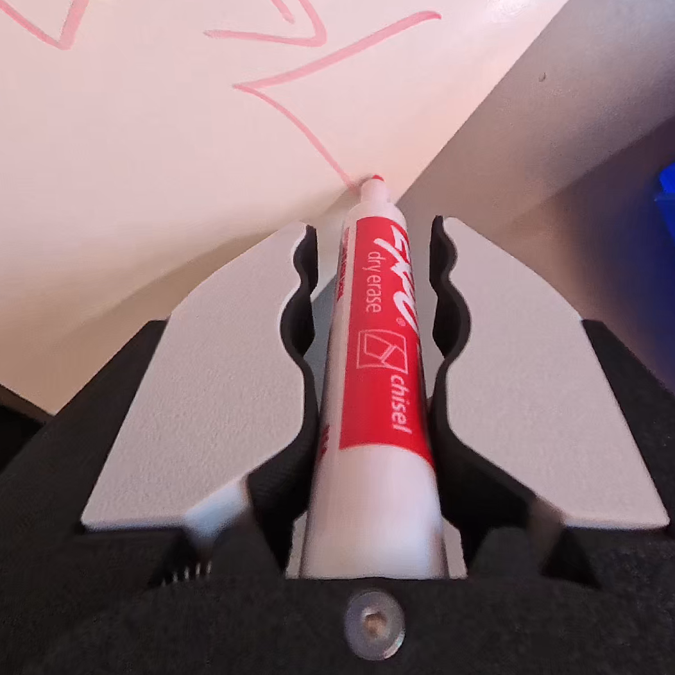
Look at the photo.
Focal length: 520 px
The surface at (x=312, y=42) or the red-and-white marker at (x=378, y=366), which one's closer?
the red-and-white marker at (x=378, y=366)
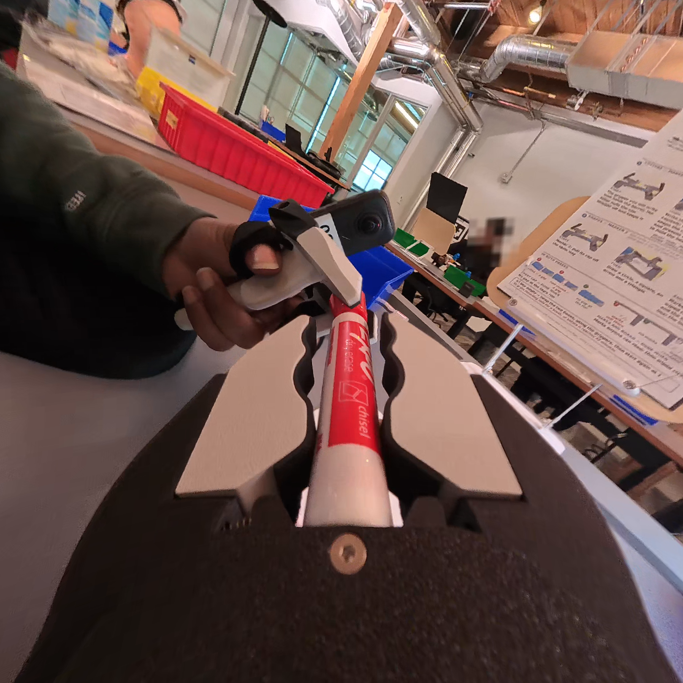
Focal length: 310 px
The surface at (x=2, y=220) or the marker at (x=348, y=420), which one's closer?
the marker at (x=348, y=420)
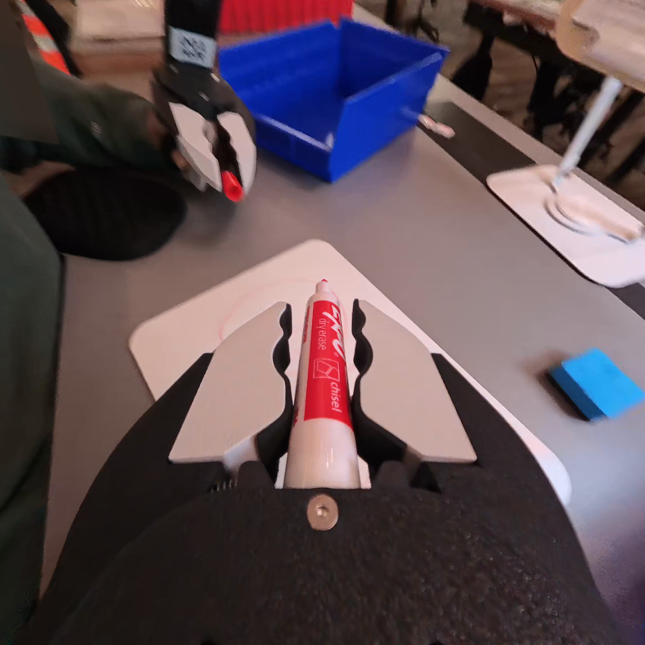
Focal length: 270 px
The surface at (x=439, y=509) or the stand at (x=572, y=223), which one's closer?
the surface at (x=439, y=509)
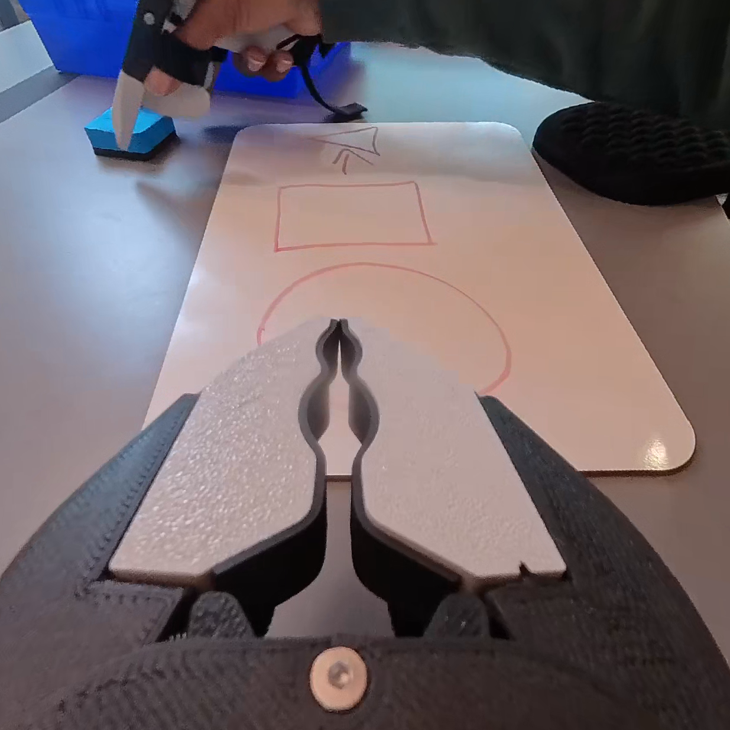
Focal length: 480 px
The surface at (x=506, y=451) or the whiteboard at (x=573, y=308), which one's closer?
the surface at (x=506, y=451)
